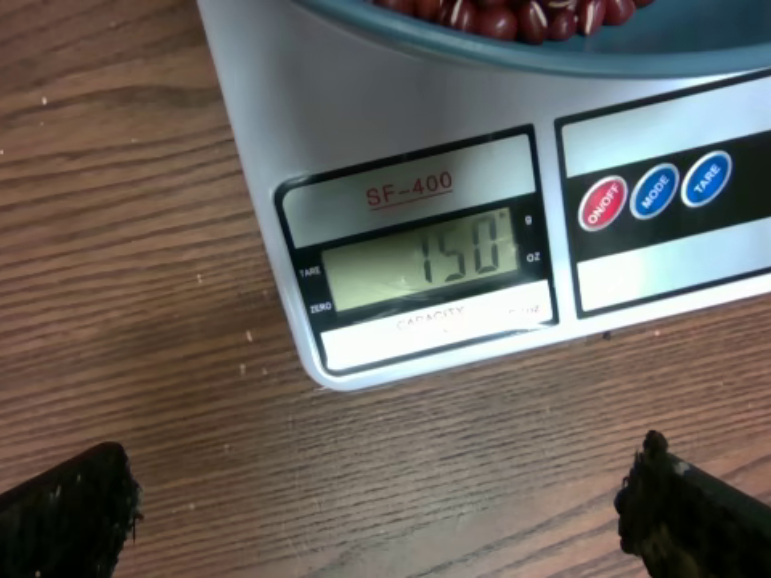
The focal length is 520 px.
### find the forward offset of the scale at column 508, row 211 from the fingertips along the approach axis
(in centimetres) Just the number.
6.3

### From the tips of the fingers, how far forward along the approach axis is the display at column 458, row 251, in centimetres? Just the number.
6.1

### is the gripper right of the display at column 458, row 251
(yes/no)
no

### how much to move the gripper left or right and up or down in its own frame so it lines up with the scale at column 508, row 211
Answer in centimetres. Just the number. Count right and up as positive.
(3.2, 3.0)

